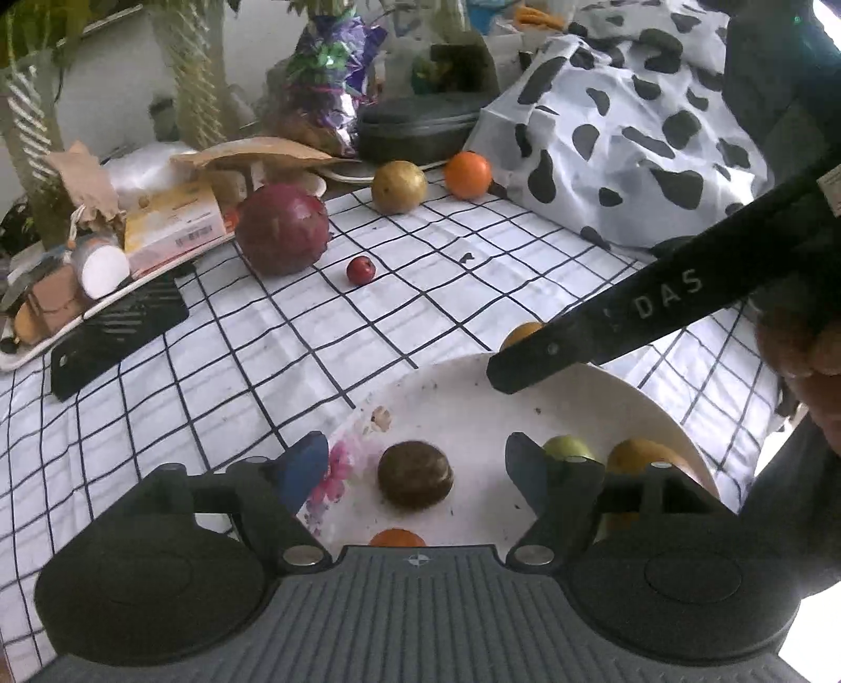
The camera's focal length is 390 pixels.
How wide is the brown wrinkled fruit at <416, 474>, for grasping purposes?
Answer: Around 3.4 centimeters.
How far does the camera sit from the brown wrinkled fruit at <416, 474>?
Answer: Around 16.6 centimeters.
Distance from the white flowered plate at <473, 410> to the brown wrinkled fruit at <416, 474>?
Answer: Around 5.4 centimeters.
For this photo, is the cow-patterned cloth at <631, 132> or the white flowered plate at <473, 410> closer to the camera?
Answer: The white flowered plate.
